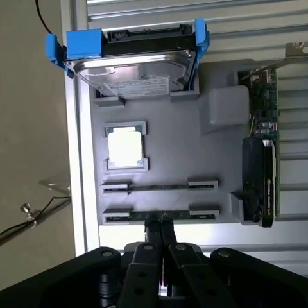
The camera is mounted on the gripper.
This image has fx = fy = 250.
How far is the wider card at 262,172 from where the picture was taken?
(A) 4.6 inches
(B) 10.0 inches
B
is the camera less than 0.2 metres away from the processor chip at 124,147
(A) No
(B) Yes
A
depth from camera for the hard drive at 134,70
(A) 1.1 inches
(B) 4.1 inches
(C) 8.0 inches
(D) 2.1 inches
C
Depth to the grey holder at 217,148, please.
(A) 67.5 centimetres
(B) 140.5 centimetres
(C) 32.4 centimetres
C
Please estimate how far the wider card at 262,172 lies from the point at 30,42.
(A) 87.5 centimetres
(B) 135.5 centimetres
B
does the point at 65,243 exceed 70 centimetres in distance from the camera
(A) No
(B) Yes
B
